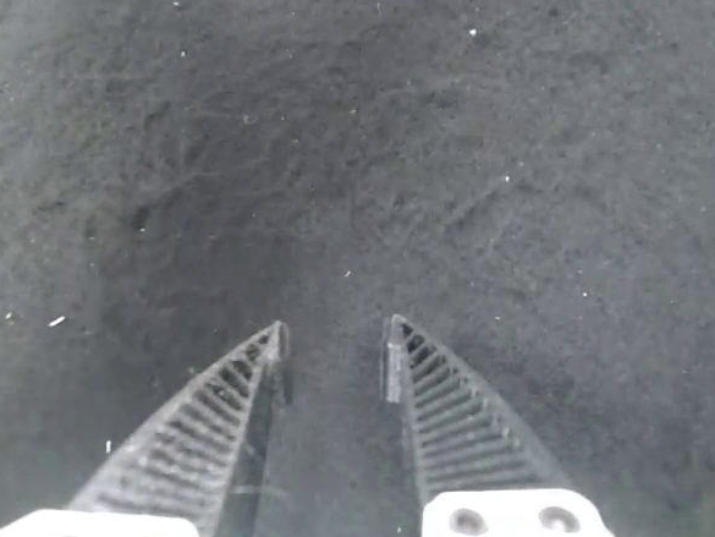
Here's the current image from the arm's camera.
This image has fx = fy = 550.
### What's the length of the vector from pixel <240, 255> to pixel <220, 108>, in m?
0.045 meters

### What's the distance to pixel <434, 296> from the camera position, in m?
0.152 meters

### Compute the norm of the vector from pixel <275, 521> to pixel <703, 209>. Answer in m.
0.141 meters

